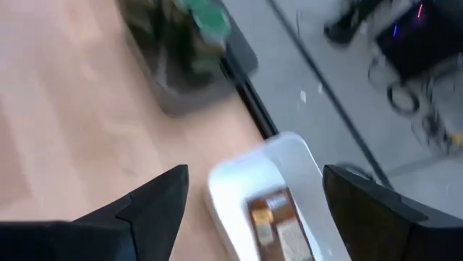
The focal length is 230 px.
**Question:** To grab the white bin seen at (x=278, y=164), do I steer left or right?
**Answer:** right

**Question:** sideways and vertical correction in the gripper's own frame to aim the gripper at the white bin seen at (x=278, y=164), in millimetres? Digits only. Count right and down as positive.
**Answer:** [60, 115]

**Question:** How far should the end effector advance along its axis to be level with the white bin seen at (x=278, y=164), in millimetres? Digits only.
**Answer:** 221

